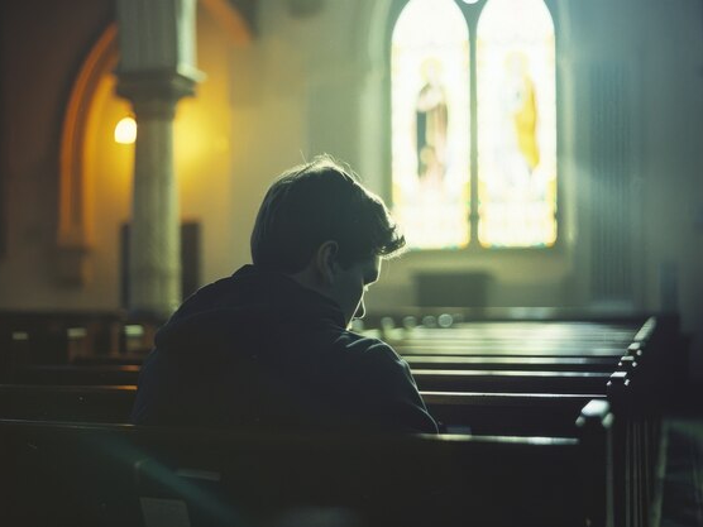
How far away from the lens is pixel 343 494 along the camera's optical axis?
139 cm

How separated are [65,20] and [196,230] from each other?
3251mm

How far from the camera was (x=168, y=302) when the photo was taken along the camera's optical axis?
313 inches

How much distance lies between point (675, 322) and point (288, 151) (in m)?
5.05

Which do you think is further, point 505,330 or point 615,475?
point 505,330

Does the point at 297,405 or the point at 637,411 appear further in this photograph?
the point at 637,411

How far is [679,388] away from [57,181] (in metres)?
7.60

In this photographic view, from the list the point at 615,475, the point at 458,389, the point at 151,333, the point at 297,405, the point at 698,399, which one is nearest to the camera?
the point at 297,405

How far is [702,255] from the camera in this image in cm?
980

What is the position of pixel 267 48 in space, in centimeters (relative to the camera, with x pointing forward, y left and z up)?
(1127, 96, 246)

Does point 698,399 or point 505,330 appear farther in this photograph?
point 698,399

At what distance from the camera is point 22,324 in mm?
7508

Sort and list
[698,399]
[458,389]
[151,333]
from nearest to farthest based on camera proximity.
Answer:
[458,389]
[151,333]
[698,399]

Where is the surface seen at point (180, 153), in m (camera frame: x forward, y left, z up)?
(11.71, 2.03, 1.31)

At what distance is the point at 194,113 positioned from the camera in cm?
1166

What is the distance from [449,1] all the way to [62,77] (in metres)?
4.86

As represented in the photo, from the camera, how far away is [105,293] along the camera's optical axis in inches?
471

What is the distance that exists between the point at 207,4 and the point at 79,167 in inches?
106

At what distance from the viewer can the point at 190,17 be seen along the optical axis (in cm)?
794

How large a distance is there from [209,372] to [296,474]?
0.99 ft

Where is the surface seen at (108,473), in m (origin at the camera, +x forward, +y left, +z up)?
(1.53, 0.38, -0.33)

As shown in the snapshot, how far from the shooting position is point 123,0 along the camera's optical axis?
25.8 ft

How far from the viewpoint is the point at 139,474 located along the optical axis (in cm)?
150
